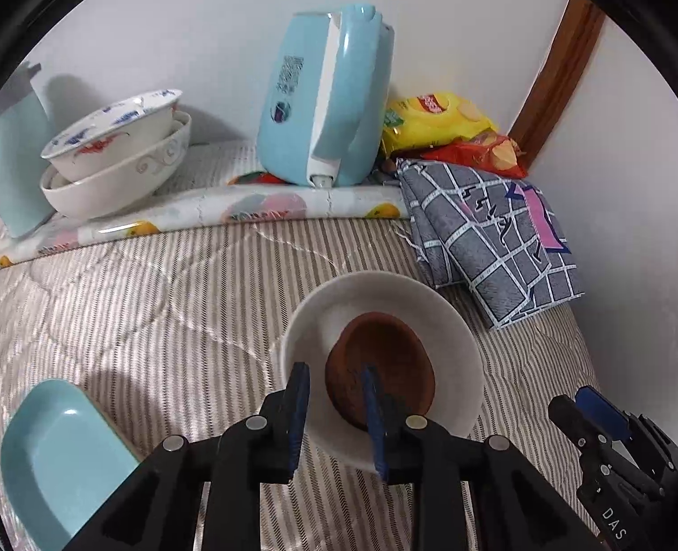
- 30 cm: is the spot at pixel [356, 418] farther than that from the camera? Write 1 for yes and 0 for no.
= 0
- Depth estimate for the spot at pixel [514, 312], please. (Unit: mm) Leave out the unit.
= 199
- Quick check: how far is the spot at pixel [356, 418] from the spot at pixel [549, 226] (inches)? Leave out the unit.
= 14.4
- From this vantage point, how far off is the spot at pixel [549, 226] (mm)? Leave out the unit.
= 301
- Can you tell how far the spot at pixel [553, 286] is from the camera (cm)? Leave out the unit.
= 28.4
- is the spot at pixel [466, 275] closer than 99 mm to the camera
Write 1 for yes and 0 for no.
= 0
